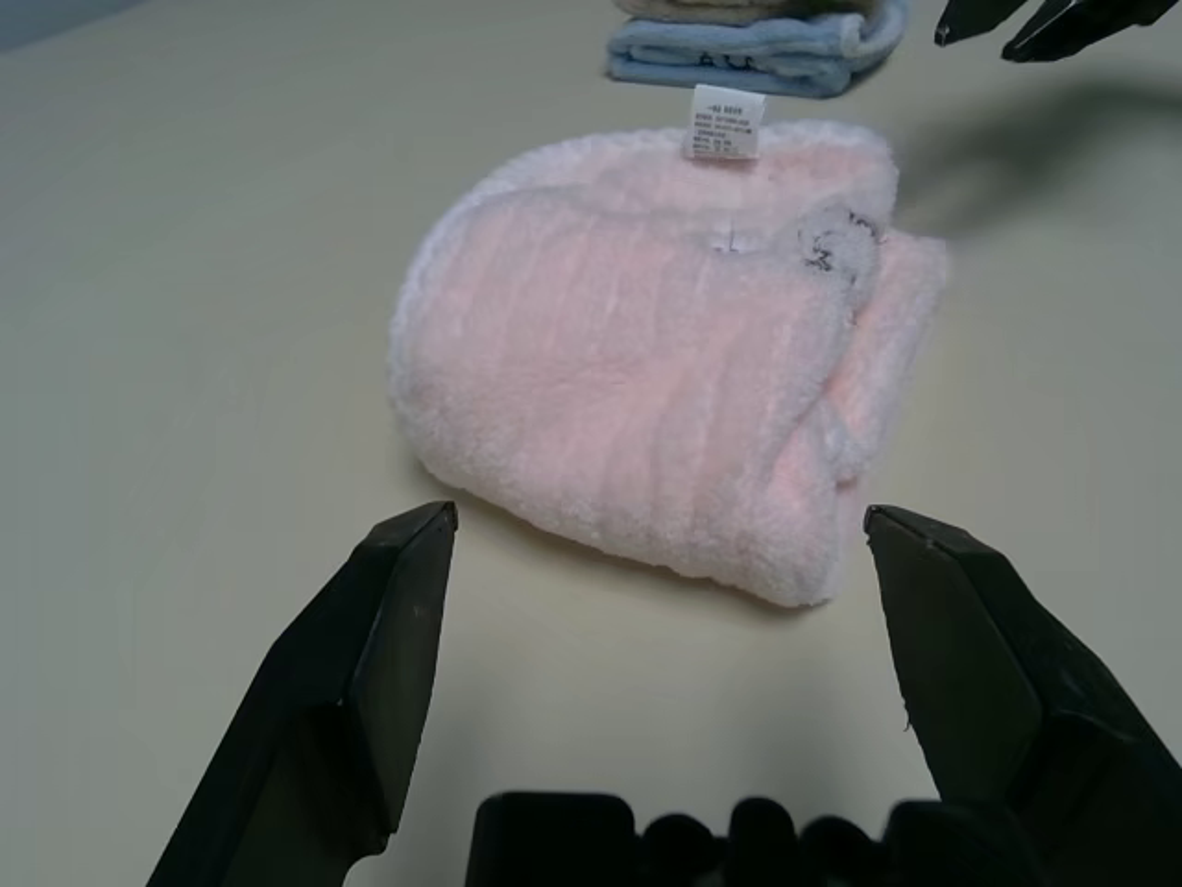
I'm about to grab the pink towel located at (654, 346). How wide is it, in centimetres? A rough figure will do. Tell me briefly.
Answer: About 15cm across.
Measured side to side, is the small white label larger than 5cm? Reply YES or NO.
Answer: NO
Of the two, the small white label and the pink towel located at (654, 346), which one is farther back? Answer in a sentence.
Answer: That would be the small white label.
